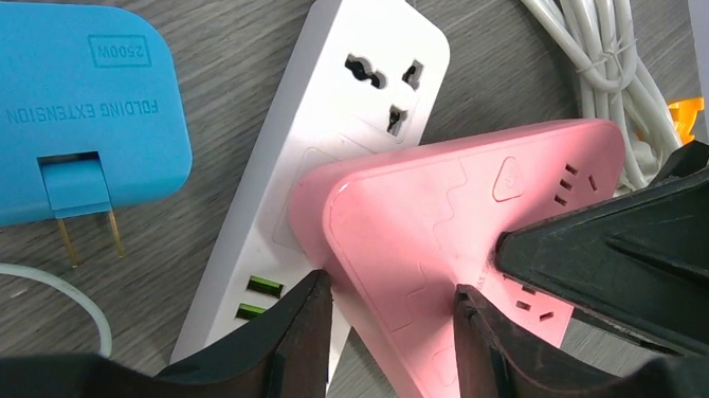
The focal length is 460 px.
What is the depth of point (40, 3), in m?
0.130
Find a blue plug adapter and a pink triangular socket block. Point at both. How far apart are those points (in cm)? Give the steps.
Blue plug adapter: pixel (73, 142), depth ≈ 12.5 cm
Pink triangular socket block: pixel (403, 213), depth ≈ 13.4 cm
Gap in the image plane ≈ 9.3 cm
Depth gap = 13.4 − 12.5 = 0.9 cm
Distance = √(gap in the image plane² + depth gap²) = √(9.3² + 0.9²) = 9.3 cm
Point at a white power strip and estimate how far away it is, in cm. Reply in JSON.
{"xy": [369, 59], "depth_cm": 15.7}
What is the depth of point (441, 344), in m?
0.147
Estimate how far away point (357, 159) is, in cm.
14.5
